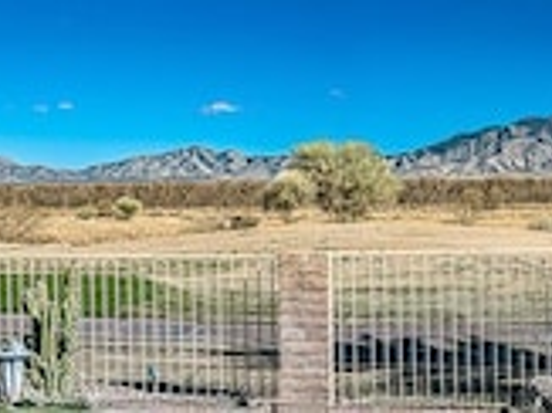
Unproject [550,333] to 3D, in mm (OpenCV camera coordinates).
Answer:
(2593, 1203, 15804)

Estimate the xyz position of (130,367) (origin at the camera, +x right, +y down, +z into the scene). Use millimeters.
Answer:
(-1102, 1233, 13137)

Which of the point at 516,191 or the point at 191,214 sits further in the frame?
the point at 516,191

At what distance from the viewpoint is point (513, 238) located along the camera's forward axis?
120 ft

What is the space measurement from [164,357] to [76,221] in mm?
43736

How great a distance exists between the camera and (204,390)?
11866mm

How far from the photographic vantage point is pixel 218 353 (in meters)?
14.5

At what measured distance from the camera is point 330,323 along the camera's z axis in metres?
10.3

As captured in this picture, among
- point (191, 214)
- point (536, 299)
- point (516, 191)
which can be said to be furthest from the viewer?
point (516, 191)

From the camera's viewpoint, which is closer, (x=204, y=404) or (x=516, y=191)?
(x=204, y=404)

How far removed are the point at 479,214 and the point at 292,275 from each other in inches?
1894

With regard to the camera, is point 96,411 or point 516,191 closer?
point 96,411

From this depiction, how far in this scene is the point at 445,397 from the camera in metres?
11.2

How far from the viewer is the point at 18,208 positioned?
146ft

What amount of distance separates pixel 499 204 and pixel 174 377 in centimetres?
5460

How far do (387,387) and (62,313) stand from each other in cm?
234

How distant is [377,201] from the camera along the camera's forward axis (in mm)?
48595

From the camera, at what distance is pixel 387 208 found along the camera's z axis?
162 feet

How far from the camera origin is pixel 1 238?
43.4 meters

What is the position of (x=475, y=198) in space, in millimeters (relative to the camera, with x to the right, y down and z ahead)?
(7634, -324, 64112)

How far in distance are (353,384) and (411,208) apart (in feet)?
147

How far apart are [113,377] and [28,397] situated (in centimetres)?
218

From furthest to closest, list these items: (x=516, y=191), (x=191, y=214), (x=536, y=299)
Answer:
(x=516, y=191) → (x=191, y=214) → (x=536, y=299)
